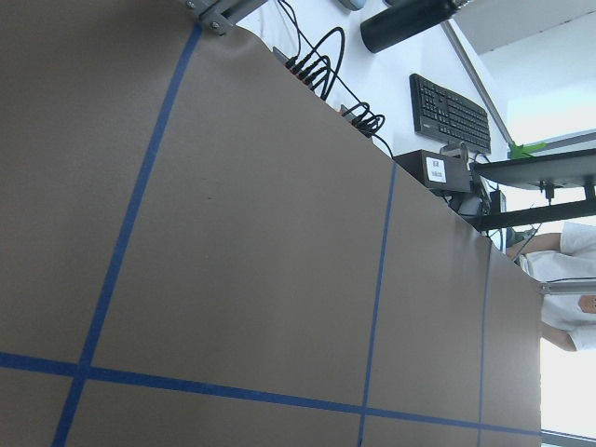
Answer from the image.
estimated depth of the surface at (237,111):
49.8 centimetres
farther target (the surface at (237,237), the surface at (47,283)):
The surface at (237,237)
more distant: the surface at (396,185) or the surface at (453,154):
The surface at (453,154)
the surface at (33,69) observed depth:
34.9 centimetres
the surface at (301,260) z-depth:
54.7 centimetres
